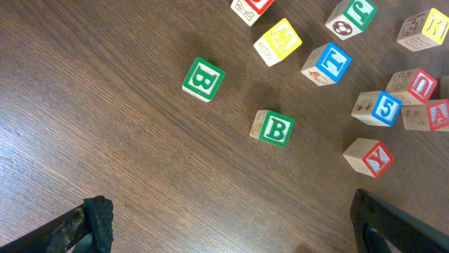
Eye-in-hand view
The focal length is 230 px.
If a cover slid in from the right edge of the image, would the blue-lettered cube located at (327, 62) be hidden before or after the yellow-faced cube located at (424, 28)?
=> After
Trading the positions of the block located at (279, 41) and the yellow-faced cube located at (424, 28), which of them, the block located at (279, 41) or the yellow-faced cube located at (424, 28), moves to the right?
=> The block
